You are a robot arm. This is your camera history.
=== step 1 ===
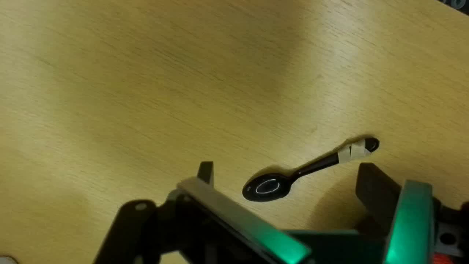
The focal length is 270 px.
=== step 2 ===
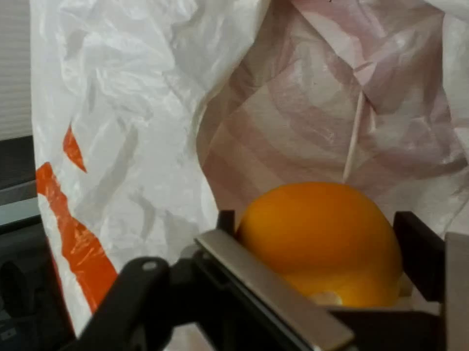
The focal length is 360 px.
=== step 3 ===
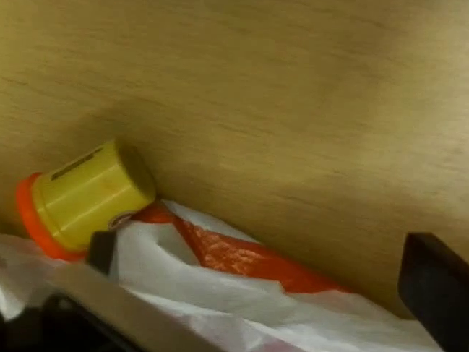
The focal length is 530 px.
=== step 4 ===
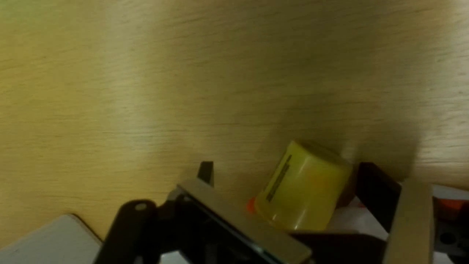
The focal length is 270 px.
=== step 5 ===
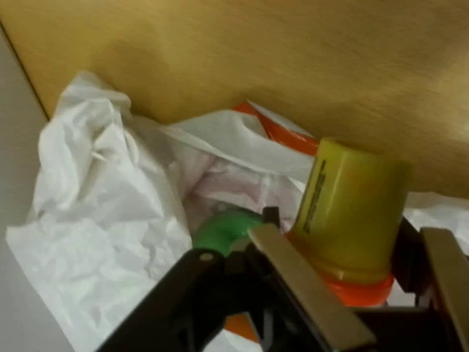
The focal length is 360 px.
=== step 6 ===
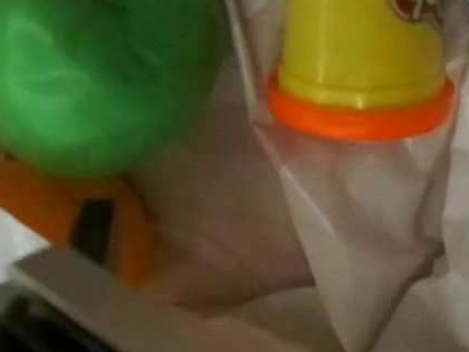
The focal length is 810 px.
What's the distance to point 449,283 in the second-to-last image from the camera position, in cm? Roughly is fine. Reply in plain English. 9 cm, roughly.
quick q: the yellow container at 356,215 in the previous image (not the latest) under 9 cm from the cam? No.
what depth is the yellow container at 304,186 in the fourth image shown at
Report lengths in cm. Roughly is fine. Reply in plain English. Estimated at 14 cm.
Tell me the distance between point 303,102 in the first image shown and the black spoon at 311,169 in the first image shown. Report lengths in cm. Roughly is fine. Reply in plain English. Roughly 7 cm in a straight line.
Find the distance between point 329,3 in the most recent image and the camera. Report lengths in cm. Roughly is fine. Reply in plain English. 19 cm or so.
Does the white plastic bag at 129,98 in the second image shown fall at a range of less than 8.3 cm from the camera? No.
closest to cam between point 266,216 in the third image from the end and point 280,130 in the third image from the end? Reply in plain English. Looks like point 266,216 in the third image from the end.
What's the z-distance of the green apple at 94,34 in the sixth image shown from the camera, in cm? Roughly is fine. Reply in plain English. I'd estimate 19 cm.
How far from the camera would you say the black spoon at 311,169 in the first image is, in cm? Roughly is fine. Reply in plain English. 29 cm, roughly.
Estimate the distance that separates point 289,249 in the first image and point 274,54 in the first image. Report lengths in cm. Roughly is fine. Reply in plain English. approx 21 cm
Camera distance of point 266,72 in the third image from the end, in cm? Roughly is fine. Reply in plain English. The depth is 17 cm.
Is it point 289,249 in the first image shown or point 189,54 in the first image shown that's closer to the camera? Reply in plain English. That's point 289,249 in the first image shown.
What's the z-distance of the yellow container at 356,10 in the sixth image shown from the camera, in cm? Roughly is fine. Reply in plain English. I'd estimate 19 cm.
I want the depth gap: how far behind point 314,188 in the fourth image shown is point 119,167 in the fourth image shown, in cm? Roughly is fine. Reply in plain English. I'd say 10 cm.
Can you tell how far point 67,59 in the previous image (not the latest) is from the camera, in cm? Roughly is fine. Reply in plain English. 34 cm from the camera.
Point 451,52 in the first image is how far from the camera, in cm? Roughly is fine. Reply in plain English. Close to 25 cm.
